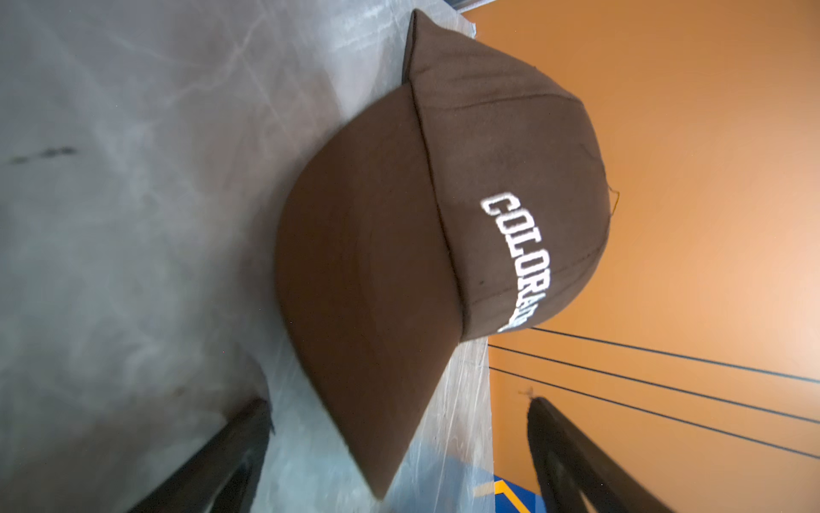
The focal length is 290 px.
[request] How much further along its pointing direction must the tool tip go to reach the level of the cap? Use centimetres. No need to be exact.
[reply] Roughly 6 centimeters.
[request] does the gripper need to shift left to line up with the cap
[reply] No.
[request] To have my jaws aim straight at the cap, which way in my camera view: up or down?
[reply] Up.
